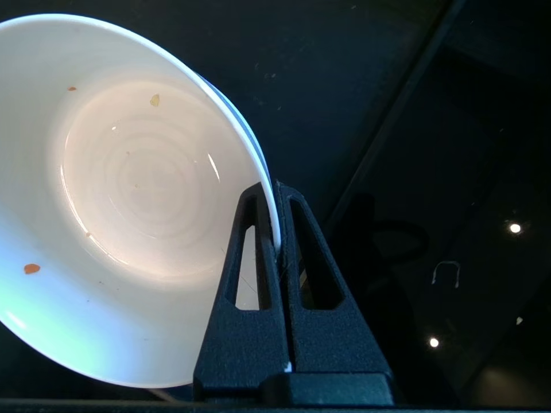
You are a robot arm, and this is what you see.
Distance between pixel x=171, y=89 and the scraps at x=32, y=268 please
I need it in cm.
They're about 9.9 centimeters apart.

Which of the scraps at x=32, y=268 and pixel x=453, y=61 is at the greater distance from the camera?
Pixel x=453, y=61 sits farther back.

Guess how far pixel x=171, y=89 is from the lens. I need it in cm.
Roughly 15.0 centimeters from the viewpoint.

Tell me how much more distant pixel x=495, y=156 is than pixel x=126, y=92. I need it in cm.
Pixel x=495, y=156 sits 3.5 centimeters further back.

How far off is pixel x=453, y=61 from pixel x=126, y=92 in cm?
I get 15.1 centimeters.

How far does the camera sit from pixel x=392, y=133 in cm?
18.9 centimeters or so.

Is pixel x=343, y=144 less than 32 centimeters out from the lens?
Yes.

